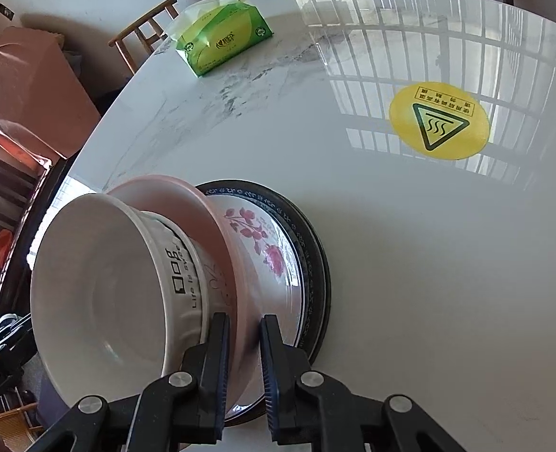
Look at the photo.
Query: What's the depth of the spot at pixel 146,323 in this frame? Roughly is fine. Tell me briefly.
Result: The spot at pixel 146,323 is at a depth of 147mm.
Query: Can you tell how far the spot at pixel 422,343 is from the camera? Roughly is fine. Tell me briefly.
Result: The spot at pixel 422,343 sits 165mm from the camera.
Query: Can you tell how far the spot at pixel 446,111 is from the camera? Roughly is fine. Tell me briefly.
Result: The scene depth at the spot at pixel 446,111 is 224mm.
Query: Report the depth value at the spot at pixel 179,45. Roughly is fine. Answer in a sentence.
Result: Looking through the camera, the spot at pixel 179,45 is about 367mm away.
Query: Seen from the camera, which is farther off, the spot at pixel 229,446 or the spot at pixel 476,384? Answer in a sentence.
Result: As for the spot at pixel 229,446 and the spot at pixel 476,384, the farther away is the spot at pixel 229,446.
